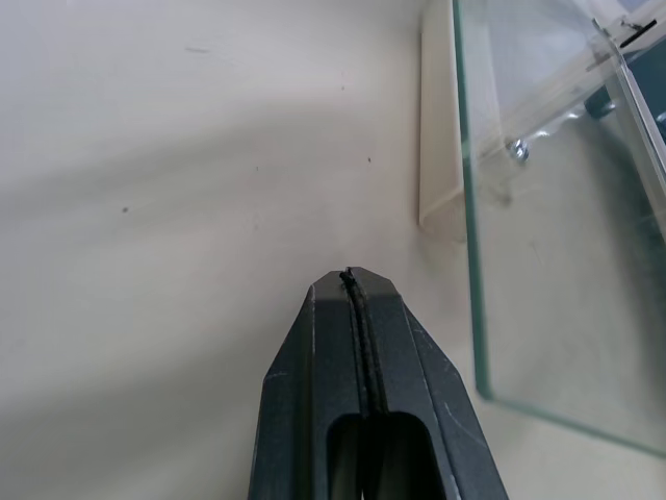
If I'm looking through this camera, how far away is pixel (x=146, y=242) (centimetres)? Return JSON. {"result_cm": 9}
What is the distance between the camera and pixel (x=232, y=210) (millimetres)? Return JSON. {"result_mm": 104}
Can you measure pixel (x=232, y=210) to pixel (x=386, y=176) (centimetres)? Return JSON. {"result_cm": 6}
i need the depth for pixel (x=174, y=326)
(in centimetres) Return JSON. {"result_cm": 9}
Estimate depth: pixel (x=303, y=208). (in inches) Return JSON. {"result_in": 5}
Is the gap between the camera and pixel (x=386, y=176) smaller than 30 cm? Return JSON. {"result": true}
